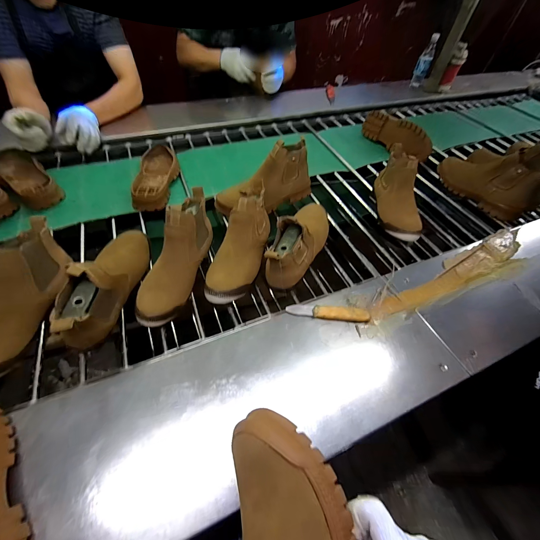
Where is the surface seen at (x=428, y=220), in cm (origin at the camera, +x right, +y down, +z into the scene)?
(46.4, -14.6, 77.2)

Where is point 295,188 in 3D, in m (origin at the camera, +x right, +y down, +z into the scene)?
(0.074, -0.232, 0.750)

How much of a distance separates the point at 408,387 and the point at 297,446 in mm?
245

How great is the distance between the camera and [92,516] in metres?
0.326

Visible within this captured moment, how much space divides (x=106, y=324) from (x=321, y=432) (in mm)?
409

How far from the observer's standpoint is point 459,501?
3.103 feet

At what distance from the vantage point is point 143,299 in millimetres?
506

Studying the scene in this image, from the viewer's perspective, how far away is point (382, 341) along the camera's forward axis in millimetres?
490

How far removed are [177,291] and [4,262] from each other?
27.7 centimetres

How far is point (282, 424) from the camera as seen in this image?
1.049 ft

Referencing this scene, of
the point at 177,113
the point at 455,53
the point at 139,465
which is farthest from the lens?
the point at 455,53

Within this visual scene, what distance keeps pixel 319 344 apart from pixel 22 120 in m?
0.963

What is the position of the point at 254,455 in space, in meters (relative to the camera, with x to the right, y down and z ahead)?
(-0.017, 0.211, 0.300)

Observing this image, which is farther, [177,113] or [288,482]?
[177,113]

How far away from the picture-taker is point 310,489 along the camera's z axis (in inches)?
10.87

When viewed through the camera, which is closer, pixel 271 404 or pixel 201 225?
pixel 271 404

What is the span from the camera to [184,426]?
1.292 ft

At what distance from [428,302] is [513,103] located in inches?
65.20

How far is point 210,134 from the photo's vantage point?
99.7 centimetres

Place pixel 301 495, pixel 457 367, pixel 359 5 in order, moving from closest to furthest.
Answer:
1. pixel 301 495
2. pixel 457 367
3. pixel 359 5

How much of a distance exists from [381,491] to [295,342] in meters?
0.824

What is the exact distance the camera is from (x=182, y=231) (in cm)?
51.4

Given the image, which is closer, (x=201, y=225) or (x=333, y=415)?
(x=333, y=415)
